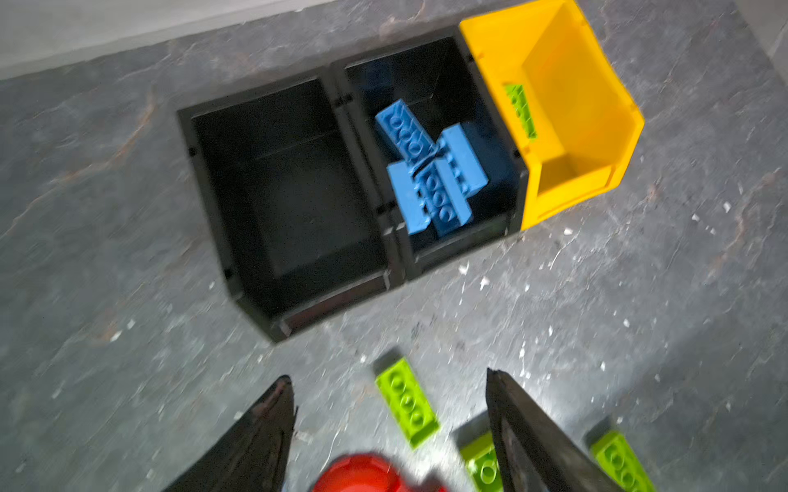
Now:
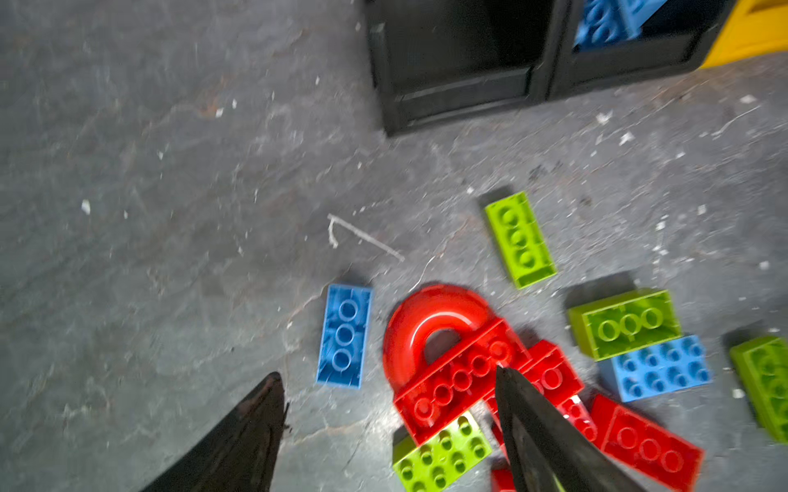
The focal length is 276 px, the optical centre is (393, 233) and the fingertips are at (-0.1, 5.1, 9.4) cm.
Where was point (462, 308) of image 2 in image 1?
[368, 479]
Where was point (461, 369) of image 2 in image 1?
out of view
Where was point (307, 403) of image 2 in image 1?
out of view
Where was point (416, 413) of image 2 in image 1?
out of view
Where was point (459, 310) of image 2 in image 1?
[365, 482]
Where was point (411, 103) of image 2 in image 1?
[289, 319]
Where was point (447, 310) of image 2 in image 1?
[354, 484]
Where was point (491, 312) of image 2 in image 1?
[394, 476]
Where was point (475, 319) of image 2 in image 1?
[380, 486]
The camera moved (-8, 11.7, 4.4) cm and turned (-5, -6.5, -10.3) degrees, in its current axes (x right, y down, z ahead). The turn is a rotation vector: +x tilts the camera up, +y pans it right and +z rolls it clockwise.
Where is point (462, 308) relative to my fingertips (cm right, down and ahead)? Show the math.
Same point in image 1: (368, 479)
Lens distortion: small, but non-square pixels can throw off triangulation
Estimated depth ≈ 20.5 cm
Right of the camera ≈ 5.1 cm
Down from the camera ≈ 5.3 cm
Offset = (right, down, depth) − fingertips = (5.1, 5.3, 20.5) − (-0.1, 5.1, 9.4) = (5.2, 0.2, 11.1) cm
Is that point where the fingertips would close? no
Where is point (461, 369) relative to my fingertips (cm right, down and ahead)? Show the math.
Same point in image 1: out of view, so can't triangulate
Estimated depth ≈ 19.4 cm
Right of the camera ≈ 4.7 cm
Down from the camera ≈ 9.0 cm
Offset = (right, down, depth) − fingertips = (4.7, 9.0, 19.4) − (-0.1, 5.1, 9.4) = (4.8, 3.9, 10.0) cm
Is that point where the fingertips would close? no
